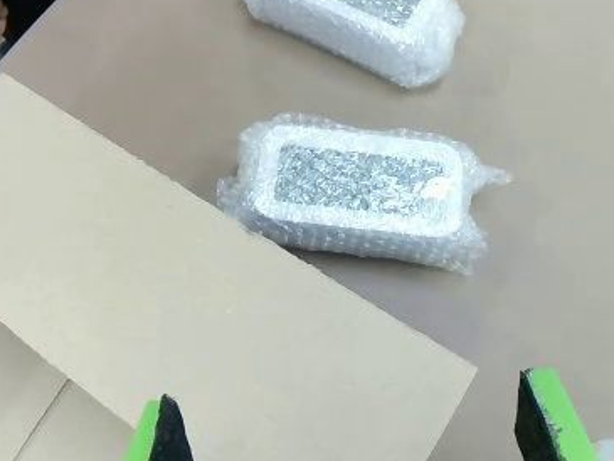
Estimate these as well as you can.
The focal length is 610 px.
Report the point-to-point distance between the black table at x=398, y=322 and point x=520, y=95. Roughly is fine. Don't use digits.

no black table visible

Would you say the table at x=586, y=66 sits under 300 millimetres away from the camera?

no

Find any box and give the pixel.

x=167, y=320

